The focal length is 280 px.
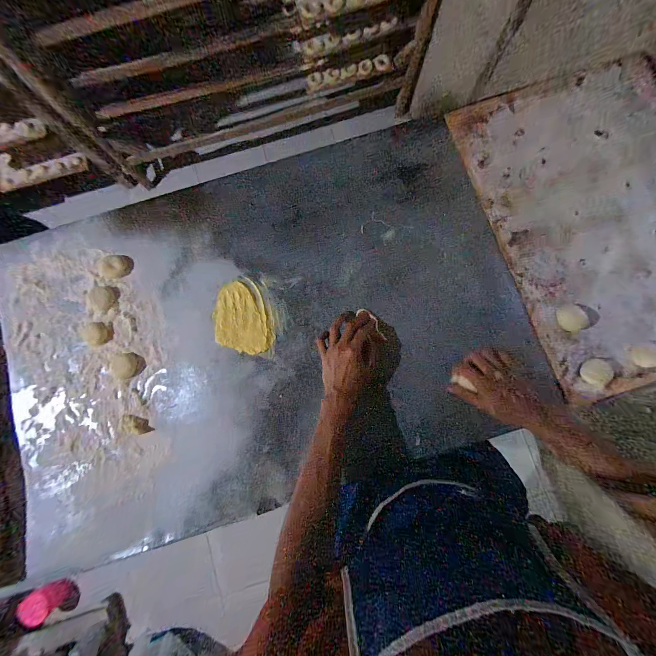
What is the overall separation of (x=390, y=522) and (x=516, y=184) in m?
0.65

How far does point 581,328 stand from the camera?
49.4cm

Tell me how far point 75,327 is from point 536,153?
3.140ft

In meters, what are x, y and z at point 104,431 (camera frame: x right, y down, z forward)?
(-0.415, 0.192, 0.510)

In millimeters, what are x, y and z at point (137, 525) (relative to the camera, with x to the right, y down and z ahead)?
(-339, 350, 489)

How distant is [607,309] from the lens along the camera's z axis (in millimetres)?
499

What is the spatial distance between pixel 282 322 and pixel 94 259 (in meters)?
0.40

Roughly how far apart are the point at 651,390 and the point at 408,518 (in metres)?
0.48

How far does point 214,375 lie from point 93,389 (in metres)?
0.24

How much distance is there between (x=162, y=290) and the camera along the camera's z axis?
0.53m

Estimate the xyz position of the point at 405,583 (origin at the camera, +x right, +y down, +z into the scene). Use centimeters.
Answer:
(10.2, 33.9, 36.5)

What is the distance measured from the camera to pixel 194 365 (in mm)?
504

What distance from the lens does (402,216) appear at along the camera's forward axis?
545 mm

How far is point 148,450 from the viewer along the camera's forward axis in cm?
50.3

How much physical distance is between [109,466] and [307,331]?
43.9 cm

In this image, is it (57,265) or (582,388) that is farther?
(57,265)

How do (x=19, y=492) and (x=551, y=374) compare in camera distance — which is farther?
(x=19, y=492)

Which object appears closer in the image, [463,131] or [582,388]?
[582,388]

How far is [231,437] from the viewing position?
50.4 cm

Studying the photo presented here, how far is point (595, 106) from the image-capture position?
54.9cm

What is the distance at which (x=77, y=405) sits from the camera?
519 mm
